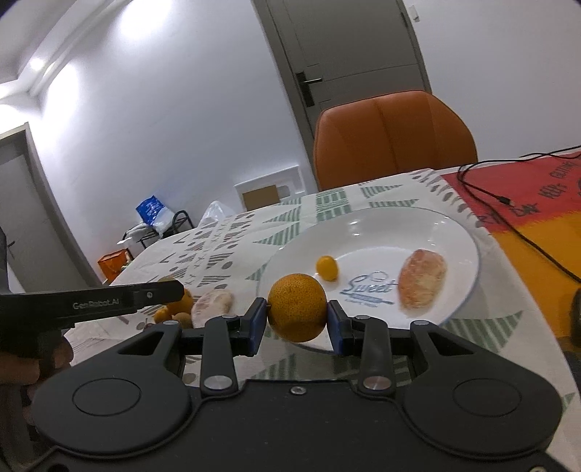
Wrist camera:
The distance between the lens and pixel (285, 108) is 155.4 centimetres.
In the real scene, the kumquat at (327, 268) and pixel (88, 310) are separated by 21.9 centimetres, point to point.
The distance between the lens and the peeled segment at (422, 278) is 21.7 centimetres.
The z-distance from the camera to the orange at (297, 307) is 12.7 centimetres.
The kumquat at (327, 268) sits 27.6 centimetres from the camera.
